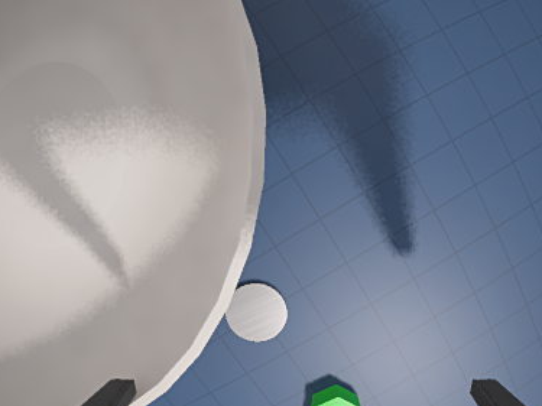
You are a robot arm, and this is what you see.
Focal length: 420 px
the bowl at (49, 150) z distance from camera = 15.1 cm
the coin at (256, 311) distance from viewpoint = 15.5 cm
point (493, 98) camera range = 14.2 cm
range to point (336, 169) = 14.9 cm
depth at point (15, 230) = 15.6 cm
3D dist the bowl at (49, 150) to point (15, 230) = 3.8 cm
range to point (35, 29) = 14.4 cm
